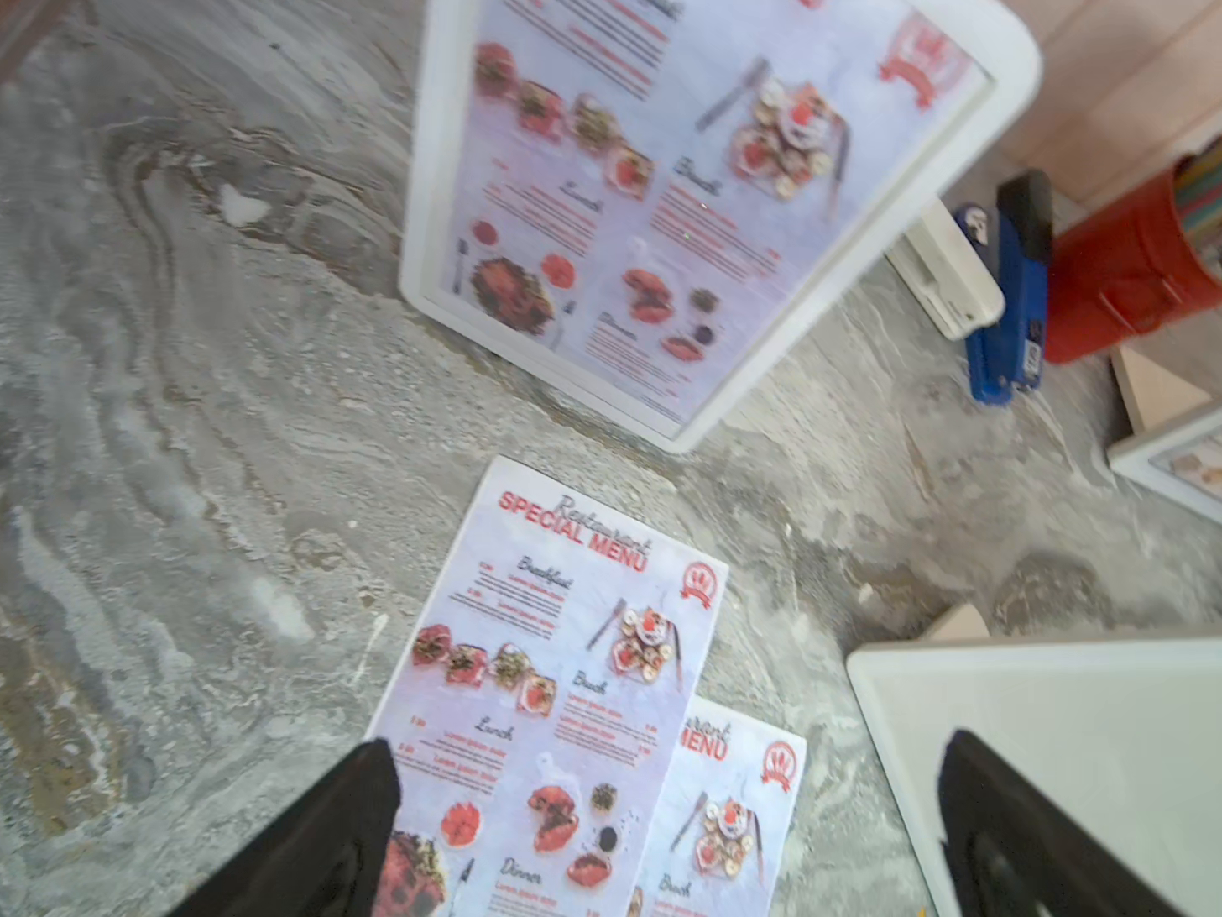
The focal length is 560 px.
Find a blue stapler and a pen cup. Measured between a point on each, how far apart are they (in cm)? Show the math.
Blue stapler: at (1006, 346), depth ≈ 38.6 cm
Pen cup: at (1129, 279), depth ≈ 36.1 cm
Difference across the image ≈ 7.3 cm
Depth difference = 38.6 - 36.1 = 2.5 cm
Straight-line distance = sqrt(difference across the image^2 + depth difference^2) = sqrt(7.3^2 + 2.5^2) = 7.7 cm
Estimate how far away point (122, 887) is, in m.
0.204
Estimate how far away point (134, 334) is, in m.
0.244
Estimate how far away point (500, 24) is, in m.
0.178
